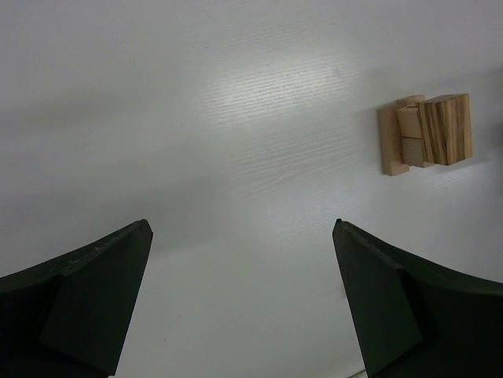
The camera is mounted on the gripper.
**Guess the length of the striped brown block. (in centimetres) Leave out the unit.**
6.2

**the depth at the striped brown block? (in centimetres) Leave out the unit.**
26.9

